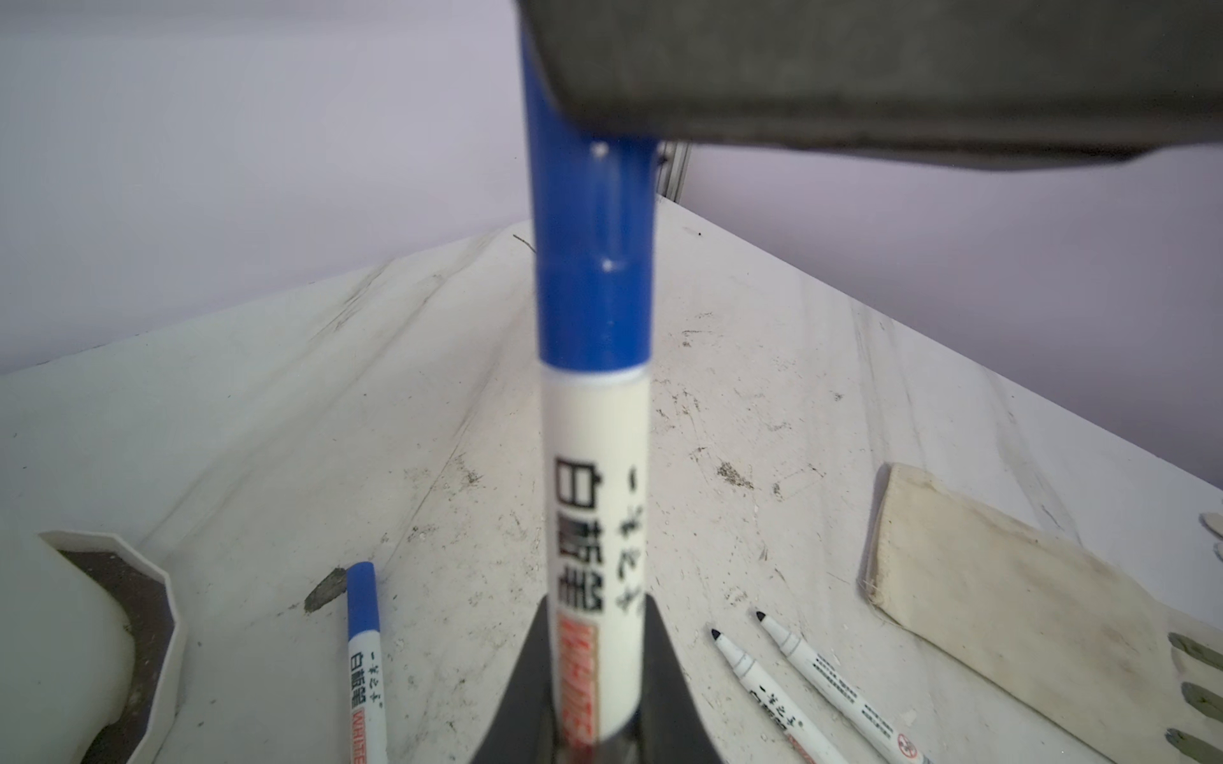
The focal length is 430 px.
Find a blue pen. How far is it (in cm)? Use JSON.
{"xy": [613, 417], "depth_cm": 4.7}
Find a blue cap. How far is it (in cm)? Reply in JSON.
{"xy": [567, 181], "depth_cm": 3.9}
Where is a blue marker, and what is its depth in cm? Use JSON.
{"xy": [363, 691], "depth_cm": 19.0}
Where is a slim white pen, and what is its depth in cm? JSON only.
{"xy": [864, 714], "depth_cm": 21.3}
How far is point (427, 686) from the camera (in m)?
0.206
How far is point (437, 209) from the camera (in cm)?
45.5
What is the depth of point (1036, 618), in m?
0.266
